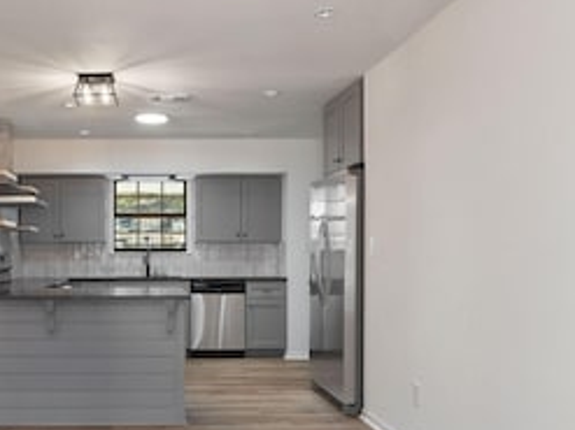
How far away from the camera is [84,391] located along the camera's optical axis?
4.64 m

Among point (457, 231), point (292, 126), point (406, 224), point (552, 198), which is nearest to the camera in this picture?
point (552, 198)

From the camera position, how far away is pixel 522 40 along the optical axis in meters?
3.22

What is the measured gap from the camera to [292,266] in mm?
8148

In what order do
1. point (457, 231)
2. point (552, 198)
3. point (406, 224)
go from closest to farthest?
point (552, 198) → point (457, 231) → point (406, 224)

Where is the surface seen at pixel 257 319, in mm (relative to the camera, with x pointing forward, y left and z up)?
(7932, 405, -1242)

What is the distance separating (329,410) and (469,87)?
282 centimetres

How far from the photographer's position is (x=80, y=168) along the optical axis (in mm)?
7587

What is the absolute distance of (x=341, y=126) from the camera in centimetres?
571

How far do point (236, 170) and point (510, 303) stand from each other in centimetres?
510

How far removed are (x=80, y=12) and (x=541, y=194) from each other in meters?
2.39

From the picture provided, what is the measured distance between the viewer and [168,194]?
8.26 meters

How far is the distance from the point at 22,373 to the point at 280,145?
4.46m

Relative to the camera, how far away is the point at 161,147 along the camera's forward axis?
779 cm

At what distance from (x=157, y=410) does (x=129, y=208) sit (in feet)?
12.4

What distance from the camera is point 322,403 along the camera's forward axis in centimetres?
564

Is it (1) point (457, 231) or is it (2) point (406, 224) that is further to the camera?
(2) point (406, 224)

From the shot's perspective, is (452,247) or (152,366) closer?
(452,247)

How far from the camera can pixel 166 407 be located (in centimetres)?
477

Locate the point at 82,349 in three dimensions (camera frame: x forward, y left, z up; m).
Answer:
(4.65, 1.50, -0.99)

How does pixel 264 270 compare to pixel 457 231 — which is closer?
pixel 457 231

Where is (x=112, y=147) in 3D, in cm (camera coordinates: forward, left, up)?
(767, 207, 79)

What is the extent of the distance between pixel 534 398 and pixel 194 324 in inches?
202
